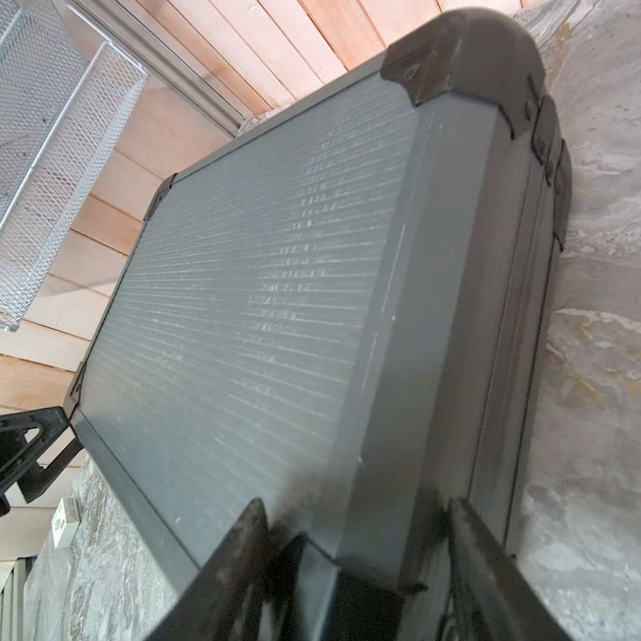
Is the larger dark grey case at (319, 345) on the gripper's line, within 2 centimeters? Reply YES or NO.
NO
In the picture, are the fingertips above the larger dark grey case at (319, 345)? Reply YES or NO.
NO
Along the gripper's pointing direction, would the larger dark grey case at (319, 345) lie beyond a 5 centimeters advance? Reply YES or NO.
NO
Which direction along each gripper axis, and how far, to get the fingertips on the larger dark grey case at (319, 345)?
left by 1.3 centimeters, up by 3.4 centimeters, forward by 2.7 centimeters
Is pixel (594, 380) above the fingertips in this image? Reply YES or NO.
YES
